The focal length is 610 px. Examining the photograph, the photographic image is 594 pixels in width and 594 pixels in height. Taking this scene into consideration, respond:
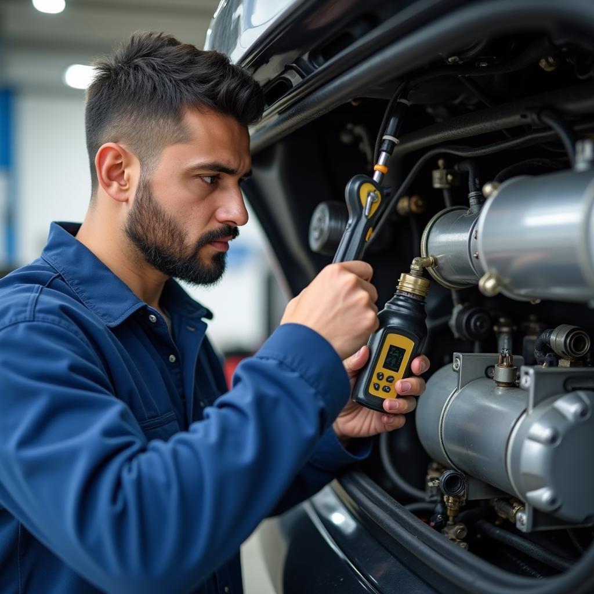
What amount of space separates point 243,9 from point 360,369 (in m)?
0.48

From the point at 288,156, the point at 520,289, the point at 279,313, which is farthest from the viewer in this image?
the point at 279,313

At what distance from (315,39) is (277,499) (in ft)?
1.60

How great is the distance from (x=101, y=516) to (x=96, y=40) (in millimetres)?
4736

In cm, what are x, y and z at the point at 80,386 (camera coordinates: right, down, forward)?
(-22, 9, 61)

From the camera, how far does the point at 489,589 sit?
0.52 metres

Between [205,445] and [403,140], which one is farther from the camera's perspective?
[403,140]

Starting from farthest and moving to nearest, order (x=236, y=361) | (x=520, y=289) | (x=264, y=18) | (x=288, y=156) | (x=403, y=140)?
(x=236, y=361) → (x=288, y=156) → (x=403, y=140) → (x=264, y=18) → (x=520, y=289)

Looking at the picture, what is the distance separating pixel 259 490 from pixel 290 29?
49cm

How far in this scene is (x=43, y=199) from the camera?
5730 mm

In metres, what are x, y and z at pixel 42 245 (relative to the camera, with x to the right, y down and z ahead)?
(-2.35, -0.47, 5.62)

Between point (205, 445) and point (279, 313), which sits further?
point (279, 313)

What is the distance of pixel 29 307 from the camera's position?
2.16 feet

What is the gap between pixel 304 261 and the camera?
43.8 inches

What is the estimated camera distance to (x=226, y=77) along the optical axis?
0.84 m

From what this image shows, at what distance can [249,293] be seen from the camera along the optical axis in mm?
6078

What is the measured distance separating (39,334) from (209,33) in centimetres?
60

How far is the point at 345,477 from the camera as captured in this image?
96 cm

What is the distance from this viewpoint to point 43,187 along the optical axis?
18.8 ft

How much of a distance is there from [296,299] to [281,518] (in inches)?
25.3

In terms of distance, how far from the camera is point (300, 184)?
3.54 feet

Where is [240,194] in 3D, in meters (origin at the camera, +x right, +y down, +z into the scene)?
(-0.08, -0.15, 0.89)
